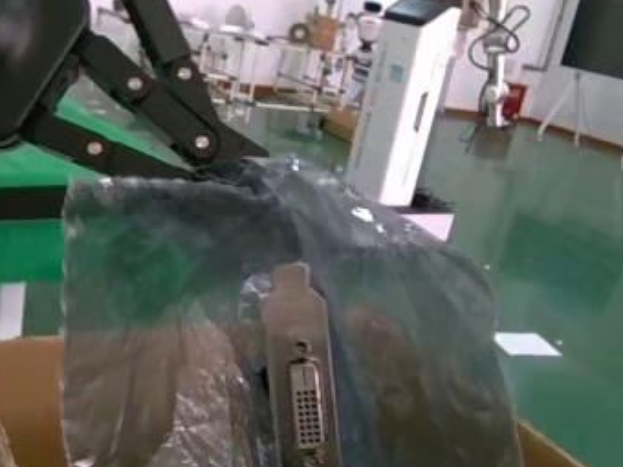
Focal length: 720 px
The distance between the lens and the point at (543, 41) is 7.79 m.
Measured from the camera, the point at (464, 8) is 3.20 m away.
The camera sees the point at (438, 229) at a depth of 3.44 m.
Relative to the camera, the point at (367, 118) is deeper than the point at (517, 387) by 0.85 m.
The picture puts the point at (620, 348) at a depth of 2.94 m.
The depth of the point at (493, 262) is 3.65 m.
